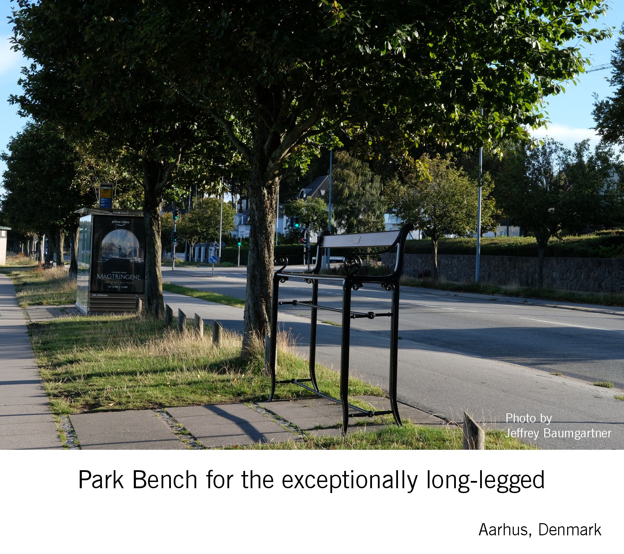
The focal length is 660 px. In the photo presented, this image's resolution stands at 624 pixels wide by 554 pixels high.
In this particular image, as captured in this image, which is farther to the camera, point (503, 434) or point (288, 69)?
point (288, 69)

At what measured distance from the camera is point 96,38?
8875 mm

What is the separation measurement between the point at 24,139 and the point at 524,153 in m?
22.8

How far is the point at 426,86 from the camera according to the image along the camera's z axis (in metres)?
7.63

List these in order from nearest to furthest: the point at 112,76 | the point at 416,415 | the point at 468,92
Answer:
the point at 416,415 → the point at 468,92 → the point at 112,76

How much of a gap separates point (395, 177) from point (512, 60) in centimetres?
4835

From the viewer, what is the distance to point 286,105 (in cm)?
854

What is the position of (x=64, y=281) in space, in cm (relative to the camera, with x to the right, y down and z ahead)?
(-1050, 20, 2808)

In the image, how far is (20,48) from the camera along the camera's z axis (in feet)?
39.4

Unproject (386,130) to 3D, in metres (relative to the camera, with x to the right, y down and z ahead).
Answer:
(1.19, -2.34, 10.56)

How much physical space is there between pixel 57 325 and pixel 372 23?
9.67 meters

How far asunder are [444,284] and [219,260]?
42.9m

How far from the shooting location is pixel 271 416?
6160mm

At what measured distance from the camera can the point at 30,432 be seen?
5508 mm

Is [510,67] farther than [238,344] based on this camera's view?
No

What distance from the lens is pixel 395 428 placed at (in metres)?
5.58

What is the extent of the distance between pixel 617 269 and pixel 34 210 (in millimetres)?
27405

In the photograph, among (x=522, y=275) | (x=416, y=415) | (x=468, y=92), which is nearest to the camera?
(x=416, y=415)

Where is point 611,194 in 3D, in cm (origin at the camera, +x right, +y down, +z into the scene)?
(1183, -328, 2611)

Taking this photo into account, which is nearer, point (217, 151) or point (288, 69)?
point (288, 69)

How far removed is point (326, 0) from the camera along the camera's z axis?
6770 mm

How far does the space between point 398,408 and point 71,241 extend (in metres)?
32.0

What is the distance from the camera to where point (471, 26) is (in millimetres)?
7477
